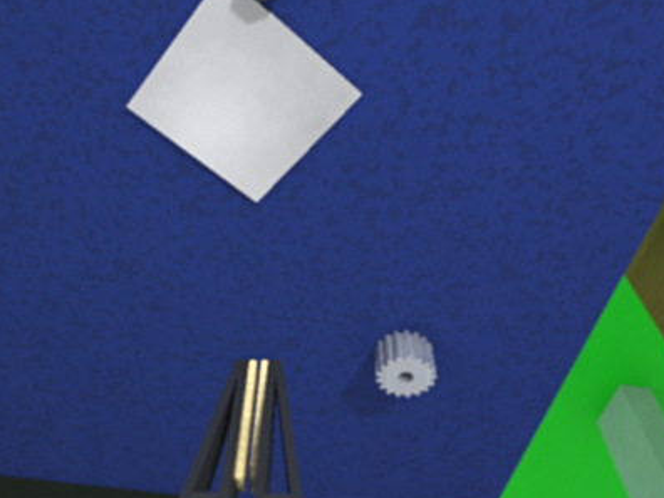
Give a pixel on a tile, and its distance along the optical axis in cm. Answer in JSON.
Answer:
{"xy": [242, 91], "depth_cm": 26.8}

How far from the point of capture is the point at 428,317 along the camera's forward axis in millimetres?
354

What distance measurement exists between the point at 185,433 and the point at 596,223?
314 mm

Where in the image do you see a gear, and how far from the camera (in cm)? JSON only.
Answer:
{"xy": [404, 364], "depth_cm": 34.7}

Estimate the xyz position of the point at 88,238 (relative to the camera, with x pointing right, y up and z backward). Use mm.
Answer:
(-140, 6, -323)

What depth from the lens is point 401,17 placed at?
24.9 cm

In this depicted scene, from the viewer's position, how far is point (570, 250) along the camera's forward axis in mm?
322

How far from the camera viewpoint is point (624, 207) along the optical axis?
30.5cm

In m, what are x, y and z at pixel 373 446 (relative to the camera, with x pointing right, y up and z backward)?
(0.030, -0.147, -0.432)

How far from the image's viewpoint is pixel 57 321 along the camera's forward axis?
0.362 meters

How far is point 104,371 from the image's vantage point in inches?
15.33

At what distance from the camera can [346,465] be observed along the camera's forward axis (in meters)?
0.446

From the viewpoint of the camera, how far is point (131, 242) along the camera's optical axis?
0.324 m
